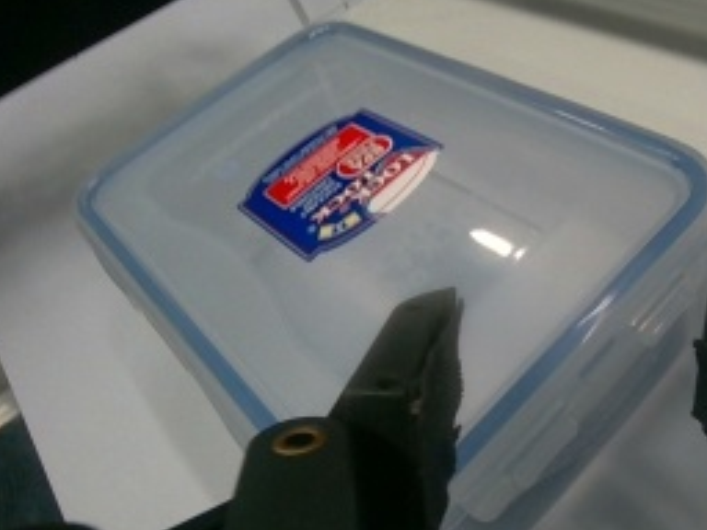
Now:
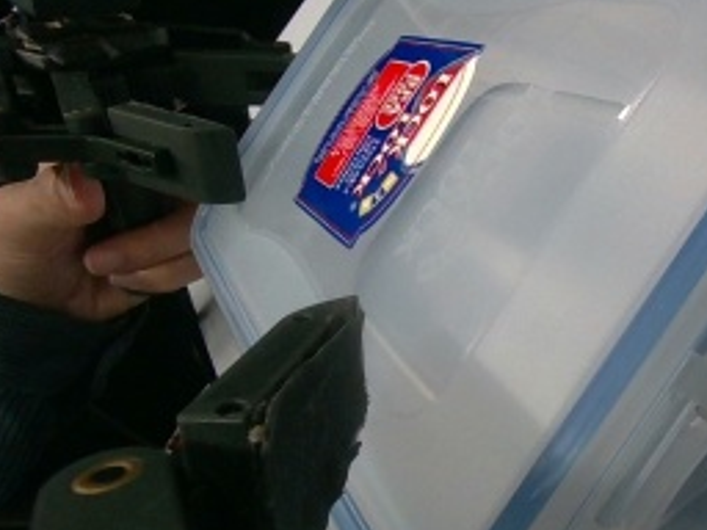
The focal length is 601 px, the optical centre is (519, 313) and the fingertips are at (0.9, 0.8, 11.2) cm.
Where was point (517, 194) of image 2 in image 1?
[469, 258]
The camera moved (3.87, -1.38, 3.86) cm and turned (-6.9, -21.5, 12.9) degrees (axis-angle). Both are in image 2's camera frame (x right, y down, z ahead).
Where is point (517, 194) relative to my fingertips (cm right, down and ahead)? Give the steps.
Same point in image 1: (469, 258)
Lens distortion: small
With the camera's turn undone = (469, 258) rotated by (6.9, 21.5, -12.9) degrees = (679, 167)
Parallax in x = 679 - 517 = 162 px
Pixels from centre = 679 - 519 = 160 px
Depth = (focal length * move right - pixels from centre * move ahead) / parallax = (601 * 3.87 - 160 * 3.86) / 162 = (2325.87 - 617.6) / 162 = 1708.27 / 162 = 10.5 cm
Right of the camera = (x - centre x) * depth / focal length = (517 - 519) * 10.5 / 601 = 0.0 cm
Down from the camera = (y - centre y) * depth / focal length = (194 - 313) * 10.5 / 601 = -2.1 cm
Offset = (right, down, depth) - fingertips = (0.0, -2.1, 10.5) - (0.9, 0.8, 11.2) = (-0.9, -2.9, -0.7) cm
Between the fingers? no
